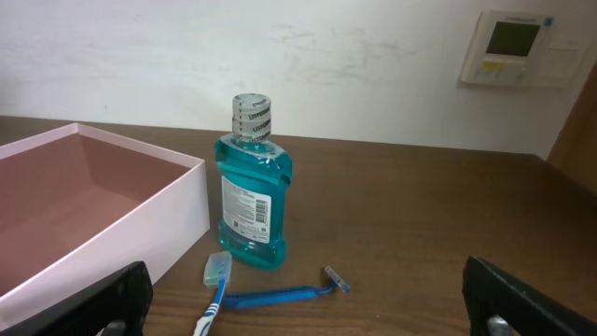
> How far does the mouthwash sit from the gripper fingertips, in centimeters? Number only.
16.7
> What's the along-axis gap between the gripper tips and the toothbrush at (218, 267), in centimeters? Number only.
16.0
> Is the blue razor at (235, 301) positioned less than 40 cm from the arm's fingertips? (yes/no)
Yes.
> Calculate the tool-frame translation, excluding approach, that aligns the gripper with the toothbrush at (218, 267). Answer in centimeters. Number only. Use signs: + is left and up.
7.8, -14.5
